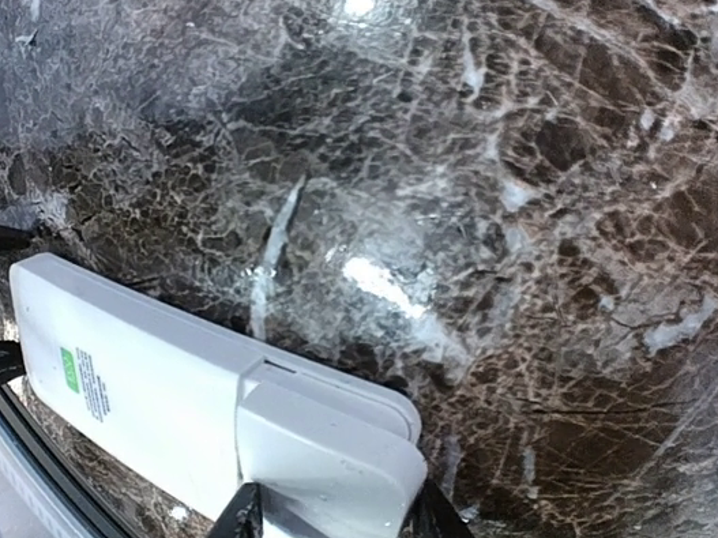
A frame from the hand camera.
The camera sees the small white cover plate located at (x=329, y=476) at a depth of 82 millimetres.
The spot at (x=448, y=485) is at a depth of 96 millimetres.
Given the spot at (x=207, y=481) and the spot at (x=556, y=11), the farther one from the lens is the spot at (x=207, y=481).
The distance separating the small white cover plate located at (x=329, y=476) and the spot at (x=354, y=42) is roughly 81 millimetres.
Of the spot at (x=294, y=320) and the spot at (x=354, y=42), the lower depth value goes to the spot at (x=354, y=42).
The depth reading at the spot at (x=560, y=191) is 71 millimetres.
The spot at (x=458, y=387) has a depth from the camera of 88 millimetres.
